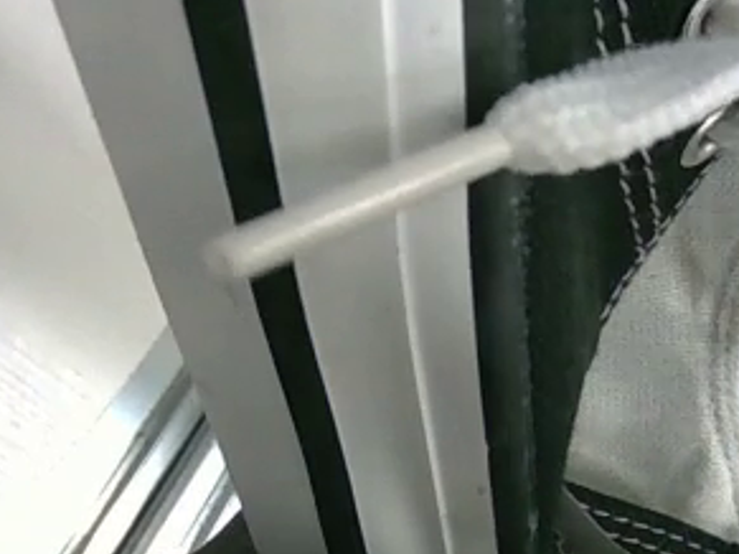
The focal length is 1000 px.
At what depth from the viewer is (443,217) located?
0.233 feet

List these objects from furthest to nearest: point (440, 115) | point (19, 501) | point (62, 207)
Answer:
point (62, 207) → point (19, 501) → point (440, 115)

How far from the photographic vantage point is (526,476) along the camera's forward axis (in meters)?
0.089

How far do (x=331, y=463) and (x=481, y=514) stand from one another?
0.015 metres

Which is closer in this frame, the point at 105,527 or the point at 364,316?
the point at 364,316

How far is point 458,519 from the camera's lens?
87mm

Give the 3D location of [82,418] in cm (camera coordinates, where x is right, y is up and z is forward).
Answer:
(-10.3, -5.1, 35.7)

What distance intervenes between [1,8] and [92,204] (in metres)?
0.079

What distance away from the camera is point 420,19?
6.3 cm

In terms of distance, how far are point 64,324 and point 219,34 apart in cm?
31.9

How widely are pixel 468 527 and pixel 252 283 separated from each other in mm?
32

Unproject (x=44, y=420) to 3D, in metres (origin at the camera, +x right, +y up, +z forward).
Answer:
(-0.114, -0.051, 0.348)

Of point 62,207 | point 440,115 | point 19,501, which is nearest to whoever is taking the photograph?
point 440,115

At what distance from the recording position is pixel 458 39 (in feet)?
0.213

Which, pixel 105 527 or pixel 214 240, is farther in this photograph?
pixel 105 527

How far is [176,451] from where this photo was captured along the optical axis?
0.378m

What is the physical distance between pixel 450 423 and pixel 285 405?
0.044 ft

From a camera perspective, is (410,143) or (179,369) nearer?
(410,143)

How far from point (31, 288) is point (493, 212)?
315mm

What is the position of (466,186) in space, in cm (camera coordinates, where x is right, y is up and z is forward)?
(0.7, 0.6, 7.1)

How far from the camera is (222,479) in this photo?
0.386m

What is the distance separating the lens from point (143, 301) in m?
0.386

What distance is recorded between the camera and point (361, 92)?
0.065 m
